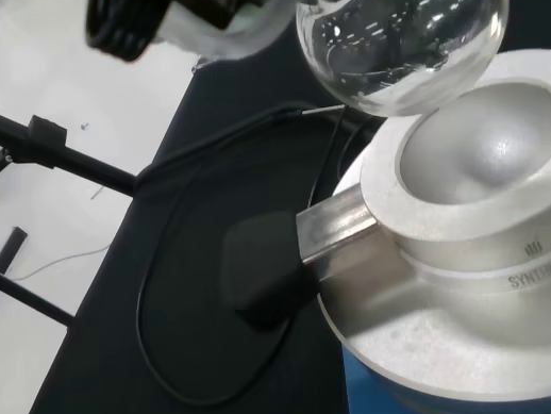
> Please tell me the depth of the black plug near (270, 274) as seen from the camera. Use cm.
21.8 cm
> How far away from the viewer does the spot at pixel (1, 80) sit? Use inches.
147.5 in
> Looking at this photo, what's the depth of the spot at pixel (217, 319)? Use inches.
15.9 in
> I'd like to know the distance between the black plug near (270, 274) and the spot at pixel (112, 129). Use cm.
243.8 cm
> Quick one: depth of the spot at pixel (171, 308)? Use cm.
43.6 cm
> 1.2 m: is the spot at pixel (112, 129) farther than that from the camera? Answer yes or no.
Yes
